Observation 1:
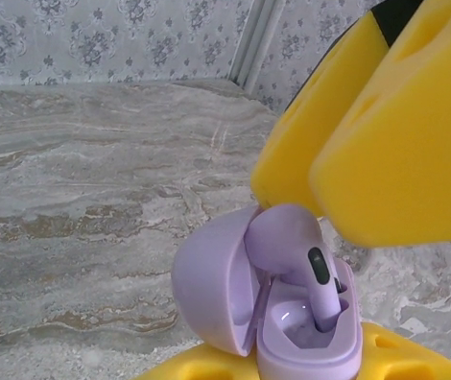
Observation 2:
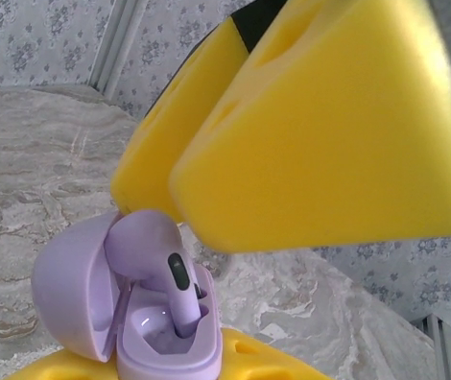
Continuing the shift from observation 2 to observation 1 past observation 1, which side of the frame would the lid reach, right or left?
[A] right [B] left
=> [A]
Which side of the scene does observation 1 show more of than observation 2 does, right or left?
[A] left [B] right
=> [A]
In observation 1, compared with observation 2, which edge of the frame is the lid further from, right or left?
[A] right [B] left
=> [B]
